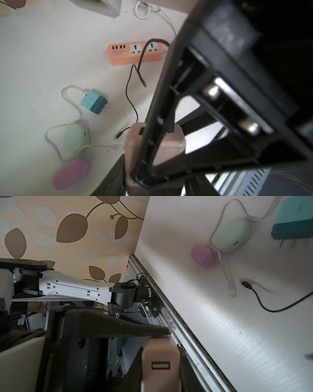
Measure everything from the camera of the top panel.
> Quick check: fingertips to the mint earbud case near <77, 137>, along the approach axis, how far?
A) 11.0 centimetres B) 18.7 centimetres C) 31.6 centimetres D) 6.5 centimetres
A
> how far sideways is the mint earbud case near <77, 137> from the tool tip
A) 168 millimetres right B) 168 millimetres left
B
